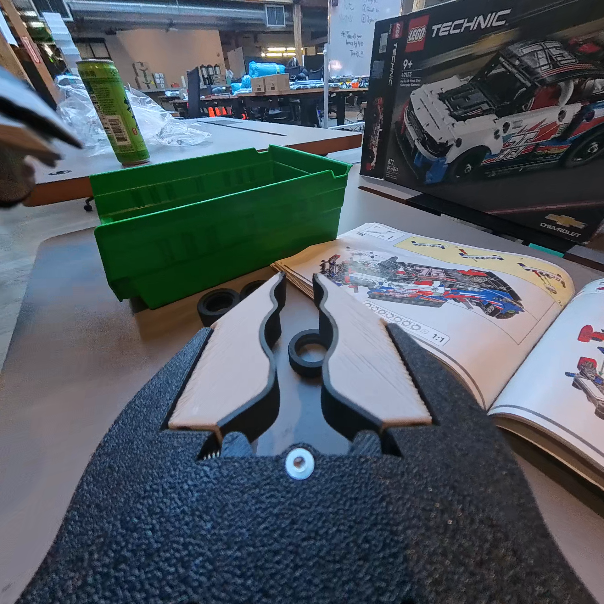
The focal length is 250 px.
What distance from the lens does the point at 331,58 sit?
7.937ft

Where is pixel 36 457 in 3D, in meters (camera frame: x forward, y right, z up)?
(0.171, -0.179, -0.105)

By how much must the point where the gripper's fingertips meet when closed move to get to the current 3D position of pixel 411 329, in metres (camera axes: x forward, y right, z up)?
(0.046, 0.086, -0.036)

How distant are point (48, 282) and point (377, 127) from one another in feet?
2.119

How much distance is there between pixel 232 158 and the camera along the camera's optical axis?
0.419m

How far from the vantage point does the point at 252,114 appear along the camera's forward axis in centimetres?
333.2

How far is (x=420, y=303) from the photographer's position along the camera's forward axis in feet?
0.744

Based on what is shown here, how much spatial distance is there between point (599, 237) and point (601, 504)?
38.6 cm

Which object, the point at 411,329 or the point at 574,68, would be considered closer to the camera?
the point at 411,329

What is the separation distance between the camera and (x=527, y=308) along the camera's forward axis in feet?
0.693

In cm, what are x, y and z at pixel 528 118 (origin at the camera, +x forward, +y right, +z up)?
(34.4, 30.7, 24.9)

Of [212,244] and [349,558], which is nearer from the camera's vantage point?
[349,558]

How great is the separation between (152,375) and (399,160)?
58.8cm

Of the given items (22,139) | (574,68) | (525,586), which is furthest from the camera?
(574,68)

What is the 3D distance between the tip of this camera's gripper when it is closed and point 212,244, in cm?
15.9

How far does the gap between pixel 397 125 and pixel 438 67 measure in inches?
4.19

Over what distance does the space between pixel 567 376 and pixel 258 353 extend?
196mm

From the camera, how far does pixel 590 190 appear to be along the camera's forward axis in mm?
315

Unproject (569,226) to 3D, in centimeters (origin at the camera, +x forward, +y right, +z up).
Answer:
(34.2, 36.1, 10.2)

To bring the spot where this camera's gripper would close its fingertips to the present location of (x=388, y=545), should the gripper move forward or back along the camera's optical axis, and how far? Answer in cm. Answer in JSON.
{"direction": "back", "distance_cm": 11.1}

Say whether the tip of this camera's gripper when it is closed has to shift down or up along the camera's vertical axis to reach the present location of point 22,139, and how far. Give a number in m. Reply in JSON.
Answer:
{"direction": "up", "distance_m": 0.106}

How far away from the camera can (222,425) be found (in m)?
0.063

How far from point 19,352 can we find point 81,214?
123.14 inches

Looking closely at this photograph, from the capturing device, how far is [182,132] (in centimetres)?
63.1

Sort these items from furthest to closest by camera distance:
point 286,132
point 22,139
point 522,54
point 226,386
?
point 286,132, point 522,54, point 22,139, point 226,386

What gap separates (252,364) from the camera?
79 millimetres

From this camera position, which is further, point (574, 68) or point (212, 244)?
point (574, 68)
